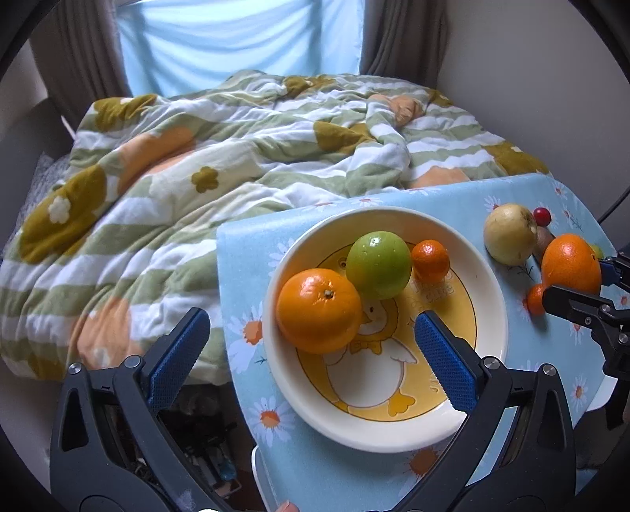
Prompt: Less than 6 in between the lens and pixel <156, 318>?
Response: no

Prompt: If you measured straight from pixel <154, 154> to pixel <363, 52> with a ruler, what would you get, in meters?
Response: 1.201

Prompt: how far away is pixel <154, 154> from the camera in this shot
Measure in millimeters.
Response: 516

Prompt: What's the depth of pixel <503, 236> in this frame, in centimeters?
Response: 19.5

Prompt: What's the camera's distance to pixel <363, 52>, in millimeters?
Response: 1036

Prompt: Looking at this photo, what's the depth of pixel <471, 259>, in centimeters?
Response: 18.9

